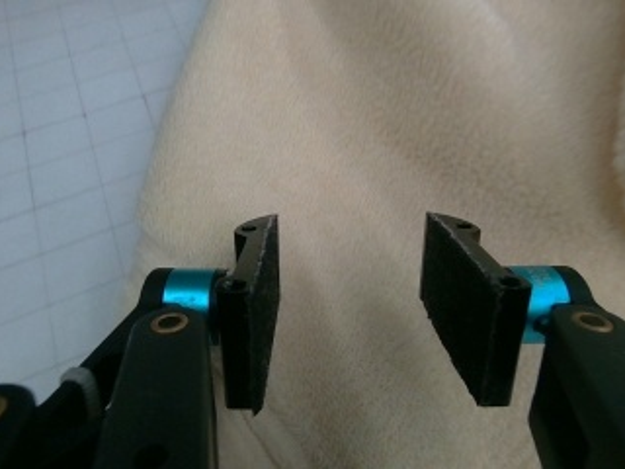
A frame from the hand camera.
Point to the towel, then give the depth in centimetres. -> [364, 118], 15.5 centimeters
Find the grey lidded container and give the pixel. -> Not in view.
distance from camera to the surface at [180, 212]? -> 13.0 centimeters.
